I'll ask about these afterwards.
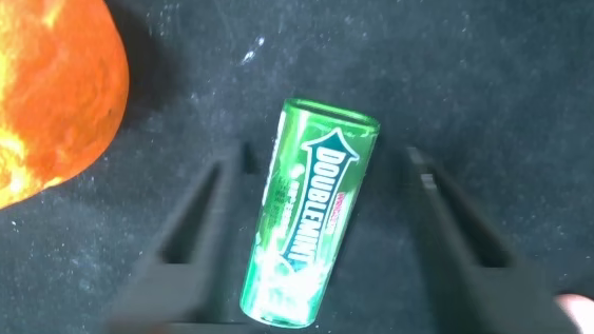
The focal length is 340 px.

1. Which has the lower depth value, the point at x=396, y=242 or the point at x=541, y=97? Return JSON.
{"result": "point at x=541, y=97"}
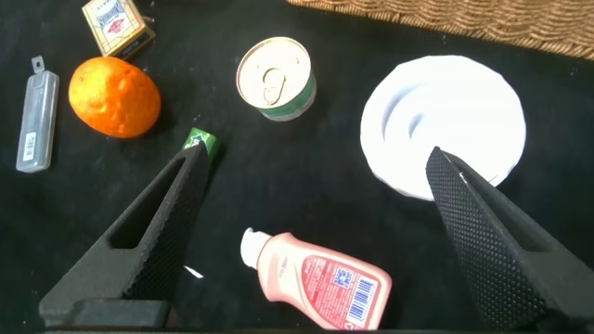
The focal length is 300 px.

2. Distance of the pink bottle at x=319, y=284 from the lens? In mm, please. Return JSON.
{"result_mm": 208}
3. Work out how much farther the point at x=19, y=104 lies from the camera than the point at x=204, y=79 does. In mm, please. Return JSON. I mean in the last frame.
{"result_mm": 78}
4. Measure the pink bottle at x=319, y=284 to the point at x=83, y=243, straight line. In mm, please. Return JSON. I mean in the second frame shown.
{"result_mm": 253}
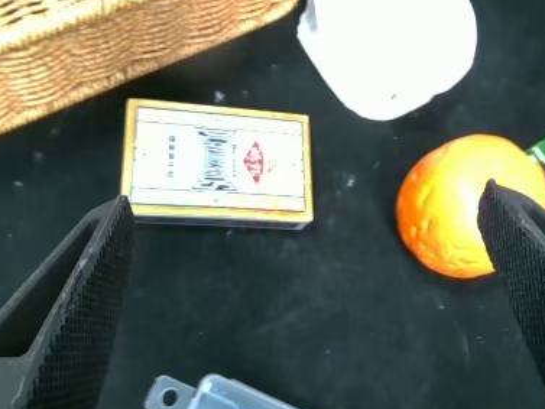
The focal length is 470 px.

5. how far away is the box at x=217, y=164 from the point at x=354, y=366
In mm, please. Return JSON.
{"result_mm": 127}
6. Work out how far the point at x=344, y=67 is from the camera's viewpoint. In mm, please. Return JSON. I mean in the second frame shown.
{"result_mm": 272}
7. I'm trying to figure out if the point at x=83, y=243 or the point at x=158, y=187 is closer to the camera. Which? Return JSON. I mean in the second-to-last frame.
{"result": "point at x=158, y=187"}
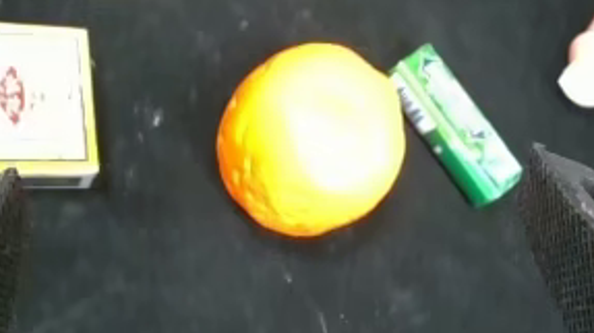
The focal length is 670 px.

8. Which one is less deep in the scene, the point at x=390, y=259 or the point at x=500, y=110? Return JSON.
{"result": "point at x=390, y=259"}
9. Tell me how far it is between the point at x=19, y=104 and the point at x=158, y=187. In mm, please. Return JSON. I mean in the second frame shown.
{"result_mm": 446}
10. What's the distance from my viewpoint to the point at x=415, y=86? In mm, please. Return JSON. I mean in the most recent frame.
{"result_mm": 333}
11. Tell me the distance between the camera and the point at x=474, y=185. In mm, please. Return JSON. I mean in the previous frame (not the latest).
{"result_mm": 214}
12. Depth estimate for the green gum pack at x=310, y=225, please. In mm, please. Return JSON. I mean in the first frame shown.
{"result_mm": 121}
